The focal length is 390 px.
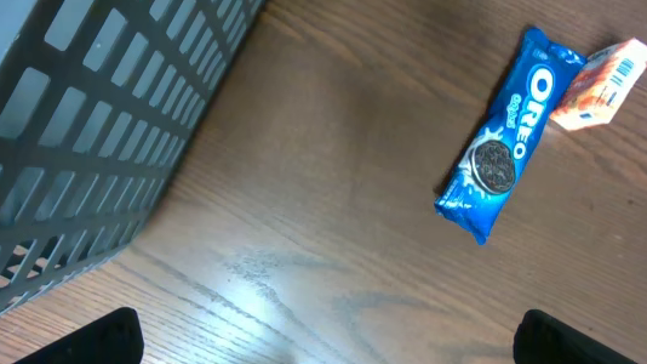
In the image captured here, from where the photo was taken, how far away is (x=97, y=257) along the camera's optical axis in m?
0.28

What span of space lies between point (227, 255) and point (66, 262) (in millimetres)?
142

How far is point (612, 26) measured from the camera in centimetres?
38.8

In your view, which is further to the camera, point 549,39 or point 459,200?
point 549,39

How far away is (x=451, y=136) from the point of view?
0.37 meters

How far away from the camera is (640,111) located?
0.38m

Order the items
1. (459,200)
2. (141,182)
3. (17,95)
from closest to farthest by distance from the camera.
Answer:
(17,95)
(141,182)
(459,200)

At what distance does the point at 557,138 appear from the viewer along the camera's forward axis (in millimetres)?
378

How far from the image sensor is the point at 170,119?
281mm

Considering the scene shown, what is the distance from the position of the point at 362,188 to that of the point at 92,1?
0.27 m

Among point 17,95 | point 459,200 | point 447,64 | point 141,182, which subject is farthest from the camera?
point 447,64

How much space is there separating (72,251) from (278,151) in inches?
7.33

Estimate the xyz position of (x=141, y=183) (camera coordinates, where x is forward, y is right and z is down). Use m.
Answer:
(0.291, -0.135, 0.001)

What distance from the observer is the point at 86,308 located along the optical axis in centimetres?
35.2

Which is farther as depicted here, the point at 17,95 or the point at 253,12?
the point at 253,12

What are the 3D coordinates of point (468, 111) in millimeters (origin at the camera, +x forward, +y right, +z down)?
(377, 138, -68)

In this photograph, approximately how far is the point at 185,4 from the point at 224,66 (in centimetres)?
13.2

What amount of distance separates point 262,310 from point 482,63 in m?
0.31

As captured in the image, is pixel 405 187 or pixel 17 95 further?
pixel 405 187

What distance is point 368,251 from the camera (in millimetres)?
364

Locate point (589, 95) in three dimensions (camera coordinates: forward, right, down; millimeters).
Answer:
(328, 223, -73)

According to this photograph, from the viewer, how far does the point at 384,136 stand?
14.65 inches
